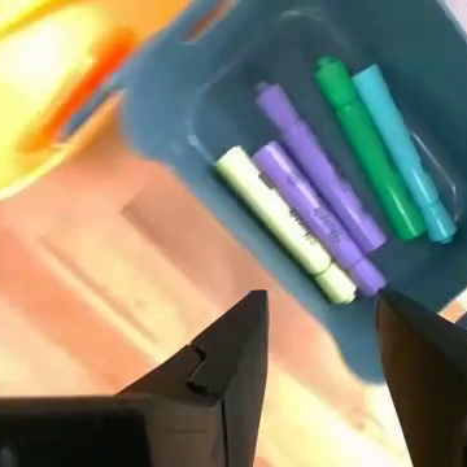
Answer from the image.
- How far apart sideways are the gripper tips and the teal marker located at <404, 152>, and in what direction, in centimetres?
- For the teal marker located at <404, 152>: 6.0 centimetres to the right.
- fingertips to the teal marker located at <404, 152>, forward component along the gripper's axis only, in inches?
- 6.1 inches.
